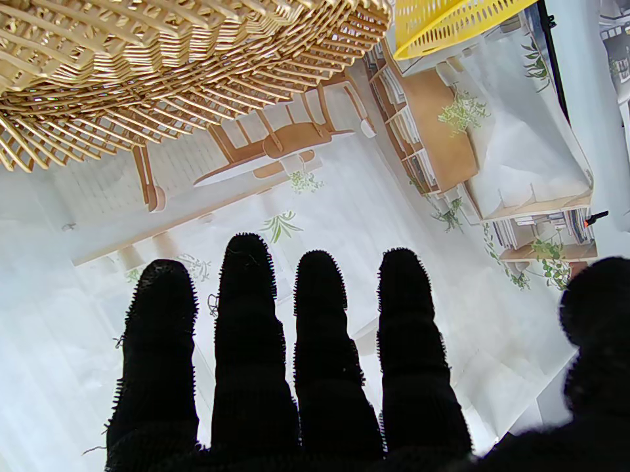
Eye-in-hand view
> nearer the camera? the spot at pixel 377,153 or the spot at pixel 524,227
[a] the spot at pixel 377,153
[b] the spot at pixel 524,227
[a]
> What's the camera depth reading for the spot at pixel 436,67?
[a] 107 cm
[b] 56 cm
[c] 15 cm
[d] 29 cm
[a]
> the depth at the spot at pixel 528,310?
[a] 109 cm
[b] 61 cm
[a]
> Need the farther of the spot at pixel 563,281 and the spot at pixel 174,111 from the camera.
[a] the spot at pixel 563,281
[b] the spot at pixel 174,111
[a]
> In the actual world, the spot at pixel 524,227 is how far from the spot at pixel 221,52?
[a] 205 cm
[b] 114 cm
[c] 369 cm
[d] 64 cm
[b]
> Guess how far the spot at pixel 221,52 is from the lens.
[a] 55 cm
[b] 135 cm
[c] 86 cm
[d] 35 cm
[d]
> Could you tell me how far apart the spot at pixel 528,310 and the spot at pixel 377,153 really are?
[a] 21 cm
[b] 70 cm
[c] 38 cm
[b]
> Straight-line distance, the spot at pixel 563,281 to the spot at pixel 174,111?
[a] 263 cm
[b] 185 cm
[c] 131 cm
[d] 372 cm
[c]
